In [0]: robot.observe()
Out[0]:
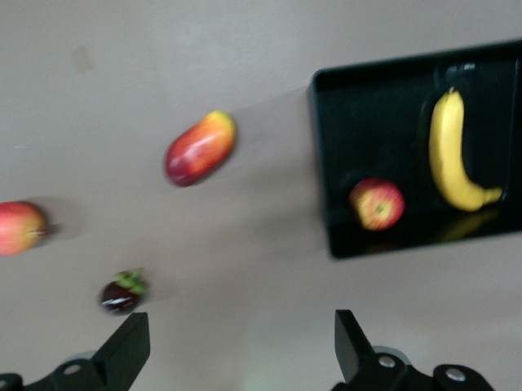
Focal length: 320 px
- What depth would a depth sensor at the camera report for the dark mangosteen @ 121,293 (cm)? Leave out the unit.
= 48.7
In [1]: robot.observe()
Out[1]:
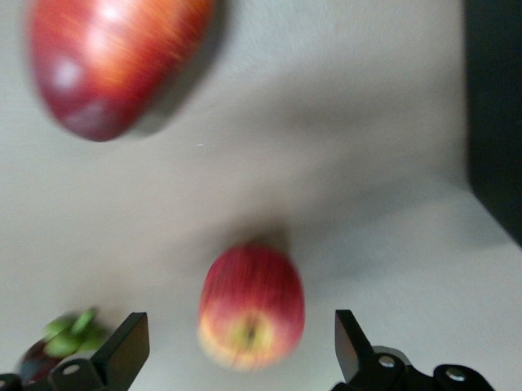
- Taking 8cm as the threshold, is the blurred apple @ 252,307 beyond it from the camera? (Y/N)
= Y
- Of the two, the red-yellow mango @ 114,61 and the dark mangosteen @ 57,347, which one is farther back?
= dark mangosteen
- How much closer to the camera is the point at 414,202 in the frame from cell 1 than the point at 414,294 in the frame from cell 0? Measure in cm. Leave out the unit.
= 34.6
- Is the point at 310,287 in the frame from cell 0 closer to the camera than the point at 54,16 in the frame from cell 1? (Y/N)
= N
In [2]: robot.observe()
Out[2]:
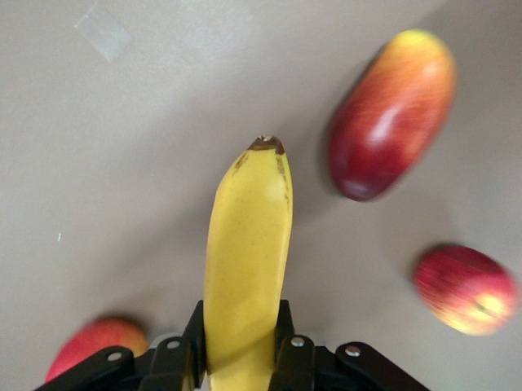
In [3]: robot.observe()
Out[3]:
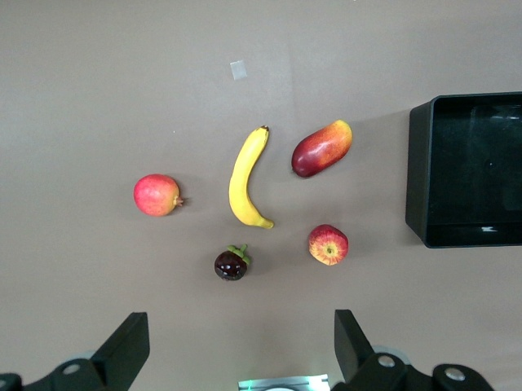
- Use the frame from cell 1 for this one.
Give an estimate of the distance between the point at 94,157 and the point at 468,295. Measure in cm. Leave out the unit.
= 28.9
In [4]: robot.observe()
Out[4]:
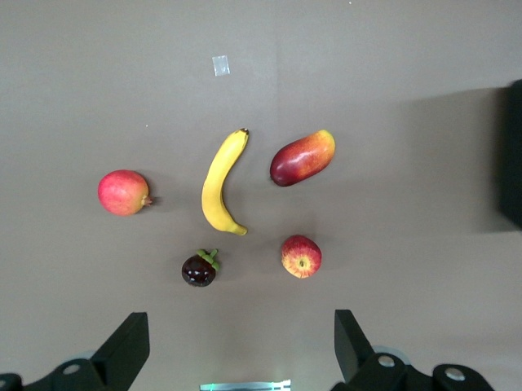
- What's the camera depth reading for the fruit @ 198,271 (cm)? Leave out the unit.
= 55.6
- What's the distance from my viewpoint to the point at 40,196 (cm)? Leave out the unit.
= 57.0
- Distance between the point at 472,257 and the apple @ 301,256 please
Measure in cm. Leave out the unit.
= 35.0
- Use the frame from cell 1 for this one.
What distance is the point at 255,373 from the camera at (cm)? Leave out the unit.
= 29.6
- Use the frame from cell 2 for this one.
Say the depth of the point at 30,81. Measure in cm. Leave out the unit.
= 21.6
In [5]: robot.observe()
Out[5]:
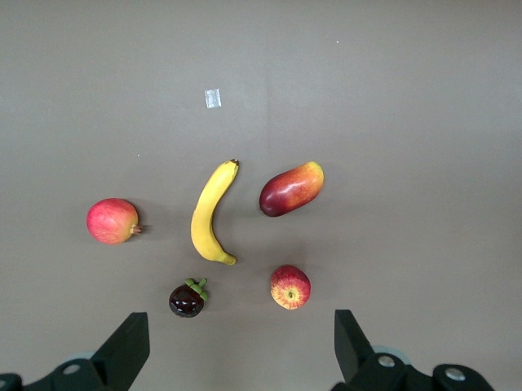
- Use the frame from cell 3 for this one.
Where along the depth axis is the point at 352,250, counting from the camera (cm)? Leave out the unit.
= 62.1
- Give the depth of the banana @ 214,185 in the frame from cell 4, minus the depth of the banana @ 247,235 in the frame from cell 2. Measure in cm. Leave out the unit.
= 41.0
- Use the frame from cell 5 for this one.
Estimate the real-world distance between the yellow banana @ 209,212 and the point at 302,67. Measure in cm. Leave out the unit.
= 29.3
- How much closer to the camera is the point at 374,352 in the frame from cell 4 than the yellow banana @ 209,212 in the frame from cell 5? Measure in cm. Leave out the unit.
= 42.6
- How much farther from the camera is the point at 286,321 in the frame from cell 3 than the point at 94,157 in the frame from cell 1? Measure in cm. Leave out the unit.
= 44.7
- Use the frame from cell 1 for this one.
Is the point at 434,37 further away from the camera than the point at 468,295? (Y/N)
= N
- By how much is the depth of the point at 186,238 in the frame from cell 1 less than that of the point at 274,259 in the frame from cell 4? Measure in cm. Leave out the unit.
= 37.3
